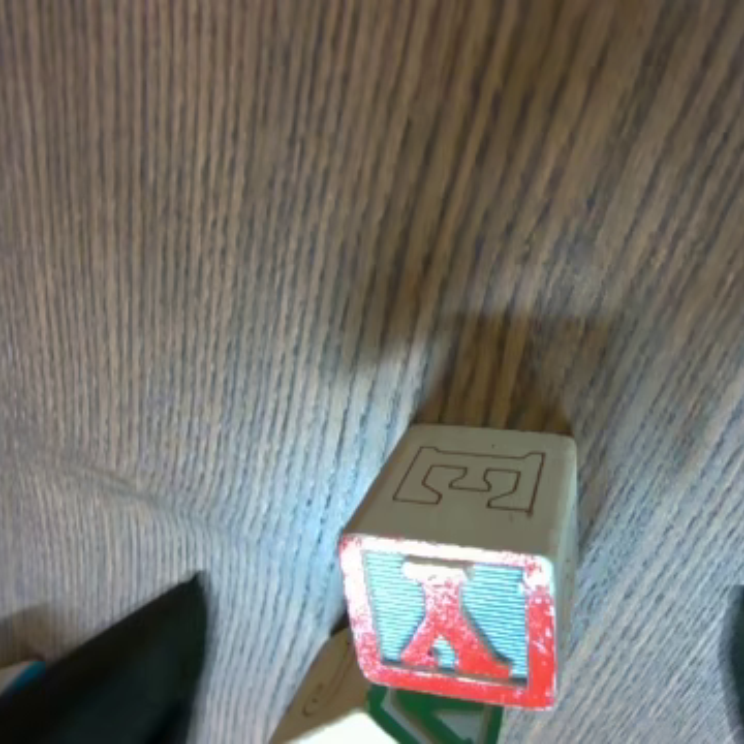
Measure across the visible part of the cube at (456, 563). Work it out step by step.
Actual size ~ 4.0 cm
Endpoints: (445, 695), (468, 429)
Apparent size = sqrt((468 - 445)**2 + (695 - 429)**2) = 267 px
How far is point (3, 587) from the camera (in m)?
0.17
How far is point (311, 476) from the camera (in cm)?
12.8
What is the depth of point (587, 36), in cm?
8.5
